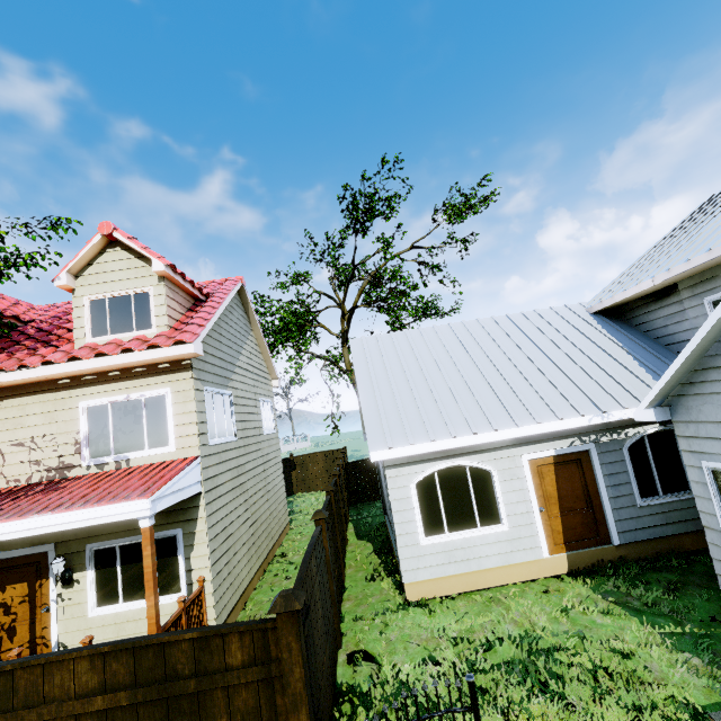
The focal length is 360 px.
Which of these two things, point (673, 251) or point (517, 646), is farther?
point (673, 251)

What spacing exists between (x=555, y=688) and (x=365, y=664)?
9.79 ft

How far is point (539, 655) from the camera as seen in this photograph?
5719 mm

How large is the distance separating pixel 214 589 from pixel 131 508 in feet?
10.00

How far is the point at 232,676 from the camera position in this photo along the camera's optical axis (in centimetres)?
368

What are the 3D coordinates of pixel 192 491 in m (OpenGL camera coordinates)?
(-3.41, -2.66, -7.30)

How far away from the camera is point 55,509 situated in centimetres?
586

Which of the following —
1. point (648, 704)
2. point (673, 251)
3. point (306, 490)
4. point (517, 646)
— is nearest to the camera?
point (648, 704)

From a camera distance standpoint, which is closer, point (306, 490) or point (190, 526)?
point (190, 526)

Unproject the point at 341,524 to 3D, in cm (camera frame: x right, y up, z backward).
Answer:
(-60, -532, -1170)

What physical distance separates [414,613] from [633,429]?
6.47 meters

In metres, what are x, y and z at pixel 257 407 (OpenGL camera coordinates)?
(-3.74, -1.70, -13.09)

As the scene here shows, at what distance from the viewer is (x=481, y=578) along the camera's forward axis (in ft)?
26.0

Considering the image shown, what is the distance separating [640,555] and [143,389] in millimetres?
11673

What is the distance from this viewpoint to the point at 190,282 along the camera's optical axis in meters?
9.61

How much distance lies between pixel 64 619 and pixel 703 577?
1278cm

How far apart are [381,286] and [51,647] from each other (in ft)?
61.3

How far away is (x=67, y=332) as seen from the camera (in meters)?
9.09

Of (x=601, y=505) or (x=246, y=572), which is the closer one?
(x=601, y=505)

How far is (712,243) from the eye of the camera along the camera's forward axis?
7.61 meters

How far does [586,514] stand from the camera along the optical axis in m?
8.19

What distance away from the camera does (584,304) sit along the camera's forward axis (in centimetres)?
1183

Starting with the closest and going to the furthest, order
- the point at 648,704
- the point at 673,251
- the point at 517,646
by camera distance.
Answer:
the point at 648,704 < the point at 517,646 < the point at 673,251
